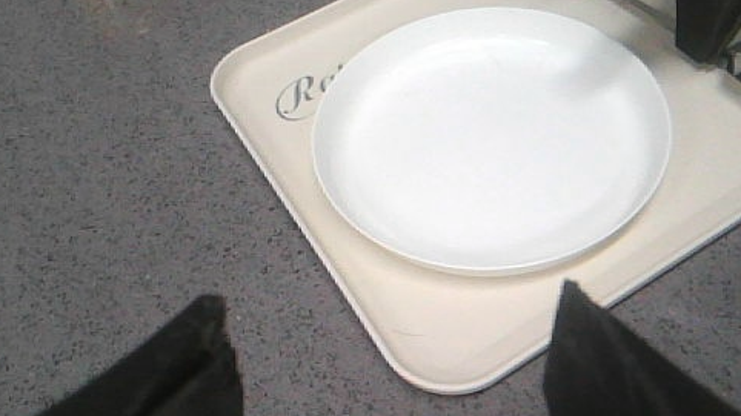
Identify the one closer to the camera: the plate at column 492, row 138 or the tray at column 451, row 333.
The tray.
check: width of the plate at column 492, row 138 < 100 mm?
No.
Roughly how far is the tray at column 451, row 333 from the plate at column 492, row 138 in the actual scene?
116 mm.
